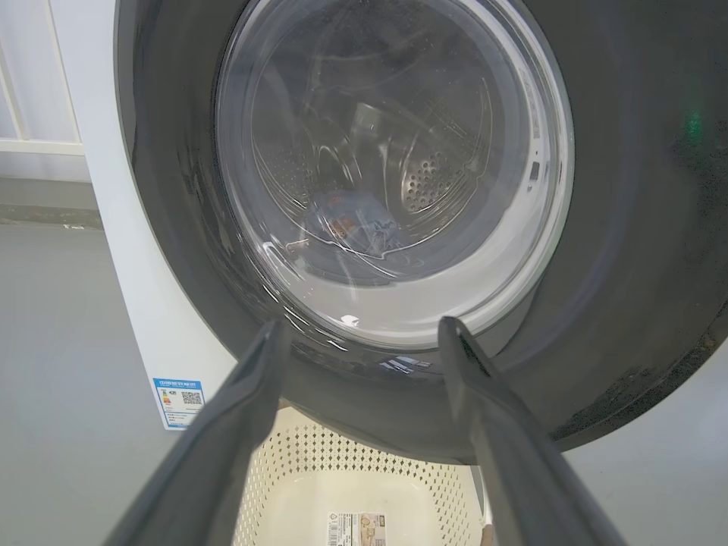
> Less than 30 in from the camera: is that where the surface at (164, 330) is? Answer yes or no.
Yes.
> Less than 7 in from the camera: is that where the surface at (145, 80) is? Answer yes or no.
No.
> Less than 6.3 in from the camera: is that where the surface at (156, 91) is? Answer yes or no.
No.
> Less than 21 in from the camera: is that where the surface at (129, 131) is? Answer yes or no.
Yes.
> Less than 12 in from the camera: is that where the surface at (663, 433) is? Answer yes or no.
No.
> Less than 6.8 in from the camera: is that where the surface at (292, 108) is? Answer yes or no.
No.
